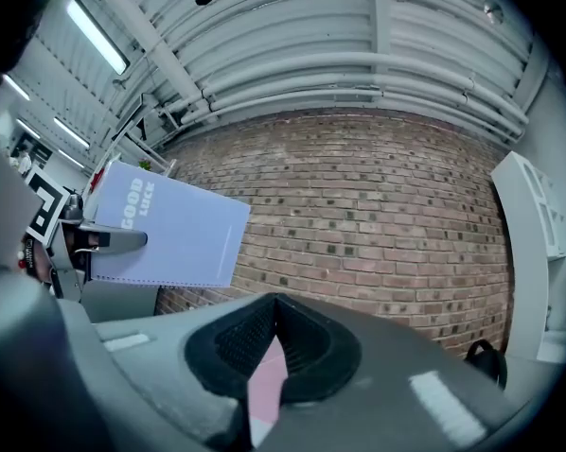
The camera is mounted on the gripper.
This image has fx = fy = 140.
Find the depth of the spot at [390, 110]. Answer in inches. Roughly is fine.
Approx. 34 inches
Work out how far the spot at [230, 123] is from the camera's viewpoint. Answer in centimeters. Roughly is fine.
Approx. 129 centimeters
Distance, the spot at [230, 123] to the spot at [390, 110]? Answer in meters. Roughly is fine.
Approx. 1.56 meters
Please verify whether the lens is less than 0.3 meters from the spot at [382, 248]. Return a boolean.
False
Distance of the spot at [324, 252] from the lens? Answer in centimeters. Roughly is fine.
Approx. 64 centimeters
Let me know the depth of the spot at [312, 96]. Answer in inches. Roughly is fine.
Approx. 41 inches
